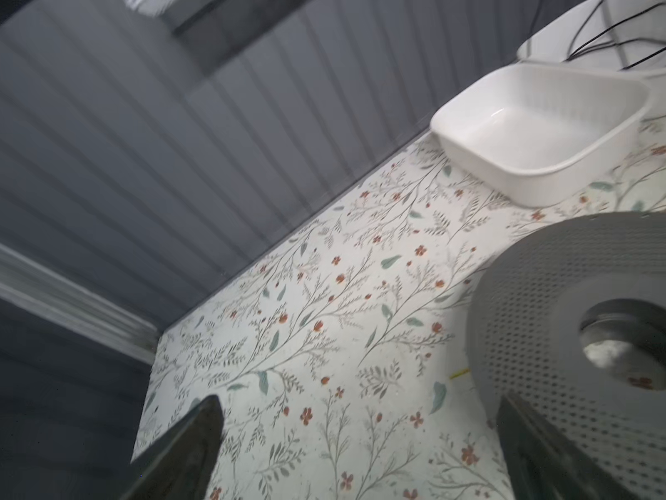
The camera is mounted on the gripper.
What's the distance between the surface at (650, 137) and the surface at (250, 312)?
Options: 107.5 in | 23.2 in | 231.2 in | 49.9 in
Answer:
23.2 in
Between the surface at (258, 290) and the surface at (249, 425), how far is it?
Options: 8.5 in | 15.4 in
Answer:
8.5 in
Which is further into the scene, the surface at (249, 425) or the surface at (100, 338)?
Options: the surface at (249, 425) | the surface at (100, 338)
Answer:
the surface at (100, 338)
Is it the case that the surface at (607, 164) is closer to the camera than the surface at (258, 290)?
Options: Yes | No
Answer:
Yes
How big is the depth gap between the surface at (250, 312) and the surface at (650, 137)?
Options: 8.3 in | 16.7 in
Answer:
8.3 in
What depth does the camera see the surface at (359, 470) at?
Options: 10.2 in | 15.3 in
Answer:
10.2 in
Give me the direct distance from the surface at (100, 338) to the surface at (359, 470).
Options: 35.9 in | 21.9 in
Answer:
21.9 in
